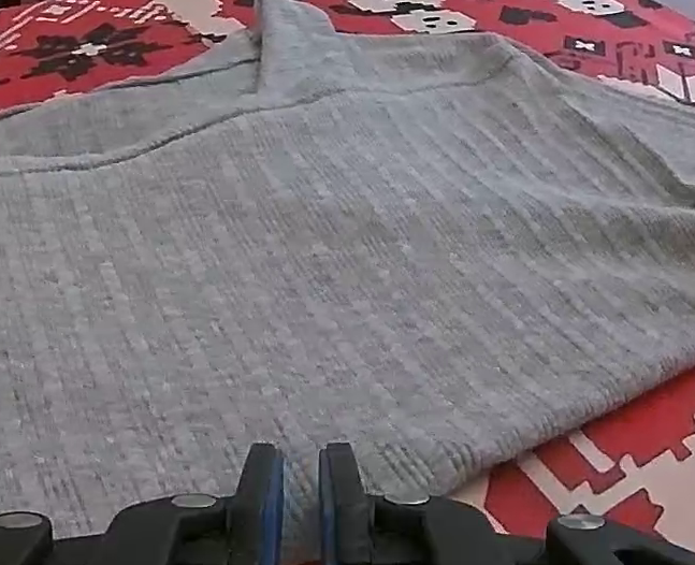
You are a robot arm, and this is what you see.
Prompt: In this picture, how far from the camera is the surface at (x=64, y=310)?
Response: Around 21.1 cm.

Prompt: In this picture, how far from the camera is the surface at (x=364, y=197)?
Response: Around 25.9 cm.

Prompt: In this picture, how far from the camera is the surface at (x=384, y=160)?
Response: Around 28.1 cm.

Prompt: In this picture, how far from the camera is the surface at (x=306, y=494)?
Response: Around 16.7 cm.

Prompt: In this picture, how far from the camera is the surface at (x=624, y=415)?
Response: Around 20.4 cm.

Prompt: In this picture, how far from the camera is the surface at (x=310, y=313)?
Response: Around 22.2 cm.

